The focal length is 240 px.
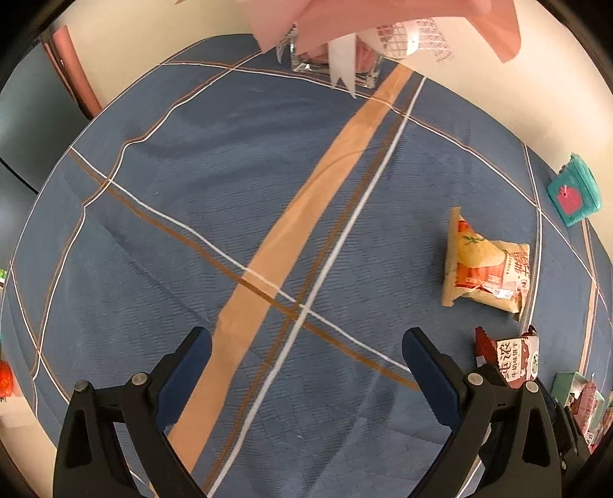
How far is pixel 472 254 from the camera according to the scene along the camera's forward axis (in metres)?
0.14

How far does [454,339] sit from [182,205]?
0.24 meters

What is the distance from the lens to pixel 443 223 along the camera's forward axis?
6.89 inches

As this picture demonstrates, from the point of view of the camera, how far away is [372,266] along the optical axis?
162mm

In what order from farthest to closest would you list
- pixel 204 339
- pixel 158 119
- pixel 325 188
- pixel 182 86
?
1. pixel 182 86
2. pixel 158 119
3. pixel 325 188
4. pixel 204 339

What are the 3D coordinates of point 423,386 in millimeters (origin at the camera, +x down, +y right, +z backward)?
(53, 50, -81)

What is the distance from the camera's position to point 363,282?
0.521ft

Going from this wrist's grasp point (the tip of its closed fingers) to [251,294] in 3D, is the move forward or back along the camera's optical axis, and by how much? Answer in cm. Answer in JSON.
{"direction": "forward", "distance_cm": 2.4}

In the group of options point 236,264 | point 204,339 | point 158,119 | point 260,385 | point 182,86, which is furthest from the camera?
point 182,86

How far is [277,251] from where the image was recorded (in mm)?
164

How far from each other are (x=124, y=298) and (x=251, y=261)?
11.5cm

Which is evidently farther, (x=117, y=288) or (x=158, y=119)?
(x=158, y=119)

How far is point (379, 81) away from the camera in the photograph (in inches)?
9.56

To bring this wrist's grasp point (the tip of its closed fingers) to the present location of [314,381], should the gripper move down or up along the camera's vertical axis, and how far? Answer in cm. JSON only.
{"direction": "down", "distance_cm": 4.2}

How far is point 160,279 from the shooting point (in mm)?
155

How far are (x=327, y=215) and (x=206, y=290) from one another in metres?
0.10

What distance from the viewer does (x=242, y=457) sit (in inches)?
4.67

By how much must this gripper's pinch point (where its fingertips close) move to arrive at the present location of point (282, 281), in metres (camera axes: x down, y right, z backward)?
(-0.022, -0.015, -0.027)

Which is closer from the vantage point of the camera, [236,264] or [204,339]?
[204,339]

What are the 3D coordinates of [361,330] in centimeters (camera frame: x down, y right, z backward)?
(4.5, 3.8, -14.9)

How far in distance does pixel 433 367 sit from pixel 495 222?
19.3 centimetres

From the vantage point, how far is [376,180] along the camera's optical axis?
0.18 meters

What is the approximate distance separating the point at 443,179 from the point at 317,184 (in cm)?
12.6

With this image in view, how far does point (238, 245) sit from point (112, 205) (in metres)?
0.16

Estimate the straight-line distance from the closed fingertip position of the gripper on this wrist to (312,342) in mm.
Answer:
23

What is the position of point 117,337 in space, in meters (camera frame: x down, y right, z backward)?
(0.061, -0.154, -0.140)

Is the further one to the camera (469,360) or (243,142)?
(243,142)
